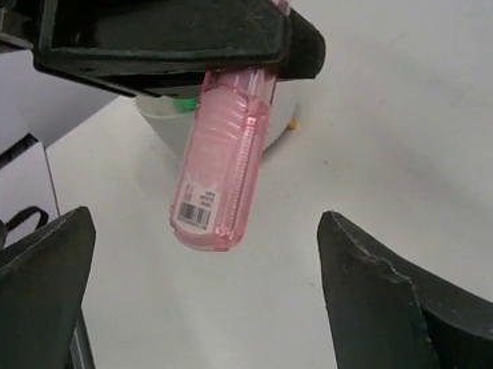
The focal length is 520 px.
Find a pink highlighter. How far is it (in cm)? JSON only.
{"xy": [209, 211], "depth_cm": 15.6}
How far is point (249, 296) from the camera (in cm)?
41.8
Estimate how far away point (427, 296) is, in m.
0.086
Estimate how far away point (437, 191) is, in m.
0.399
